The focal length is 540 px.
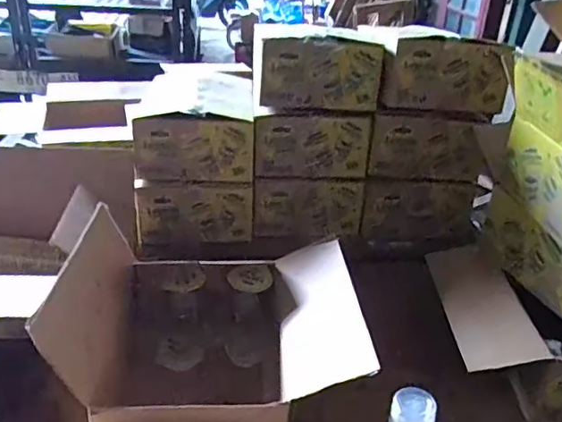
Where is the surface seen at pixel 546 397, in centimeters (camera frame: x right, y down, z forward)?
(39.8, 27.9, 80.7)

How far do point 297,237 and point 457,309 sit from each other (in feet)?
1.303

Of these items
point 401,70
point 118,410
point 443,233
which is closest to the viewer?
point 118,410

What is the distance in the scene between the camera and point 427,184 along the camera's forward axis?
44.99 inches

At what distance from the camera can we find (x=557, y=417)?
0.804 meters

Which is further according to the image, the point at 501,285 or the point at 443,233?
the point at 443,233

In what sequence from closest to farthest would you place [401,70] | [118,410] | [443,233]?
[118,410] → [401,70] → [443,233]

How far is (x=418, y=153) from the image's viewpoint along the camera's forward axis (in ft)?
3.679

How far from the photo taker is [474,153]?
1092mm

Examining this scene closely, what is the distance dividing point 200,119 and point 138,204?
0.715 ft

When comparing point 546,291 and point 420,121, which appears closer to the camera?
point 546,291

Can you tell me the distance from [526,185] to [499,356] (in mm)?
281

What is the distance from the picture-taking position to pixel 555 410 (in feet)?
2.640

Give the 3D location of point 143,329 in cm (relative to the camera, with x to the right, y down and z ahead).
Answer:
(-22.3, 19.2, 87.4)

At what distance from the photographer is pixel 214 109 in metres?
1.068

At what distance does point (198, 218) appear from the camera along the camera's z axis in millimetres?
1133

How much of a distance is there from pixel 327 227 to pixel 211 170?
28.2 cm

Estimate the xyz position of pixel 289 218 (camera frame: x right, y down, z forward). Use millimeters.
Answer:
(17, 16, 1172)

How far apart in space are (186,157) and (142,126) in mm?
104

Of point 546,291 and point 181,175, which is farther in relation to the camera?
point 181,175

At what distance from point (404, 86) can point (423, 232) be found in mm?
318

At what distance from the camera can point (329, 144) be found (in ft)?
3.664

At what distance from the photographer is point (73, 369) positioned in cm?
63.2
